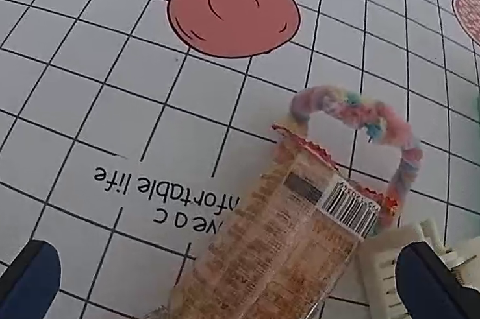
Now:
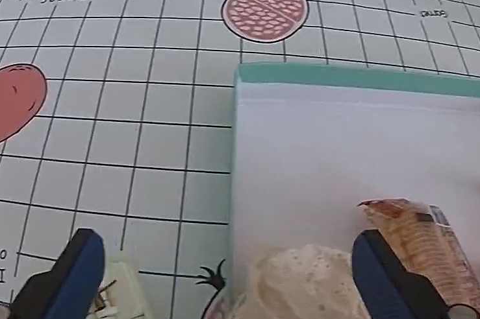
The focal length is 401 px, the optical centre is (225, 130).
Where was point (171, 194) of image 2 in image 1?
[439, 174]
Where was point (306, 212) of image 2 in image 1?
out of view
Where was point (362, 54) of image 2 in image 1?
out of view
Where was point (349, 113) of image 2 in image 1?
out of view
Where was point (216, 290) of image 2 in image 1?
hidden
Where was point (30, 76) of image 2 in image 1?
out of view
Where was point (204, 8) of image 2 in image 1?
out of view
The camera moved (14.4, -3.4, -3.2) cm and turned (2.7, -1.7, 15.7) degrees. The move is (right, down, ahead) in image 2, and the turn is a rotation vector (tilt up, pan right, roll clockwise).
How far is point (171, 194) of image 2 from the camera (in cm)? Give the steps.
In image 1: (439, 174)
Lens distortion: too large to triangulate
Depth ≈ 20.8 cm
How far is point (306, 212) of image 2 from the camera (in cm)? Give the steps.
In image 1: out of view, so can't triangulate
Depth ≈ 20.1 cm
